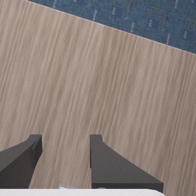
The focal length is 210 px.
The distance from the camera to the spot at pixel (94, 63) comes out to 179 millimeters.
The spot at pixel (187, 95) is at a depth of 196 millimeters.
Of the two, the spot at pixel (92, 7) and the spot at pixel (67, 74), the one nearest the camera is the spot at pixel (67, 74).
The distance from the camera to the spot at pixel (95, 132) is 178 millimeters.
Looking through the camera, the spot at pixel (60, 14) is about 175 millimeters away.
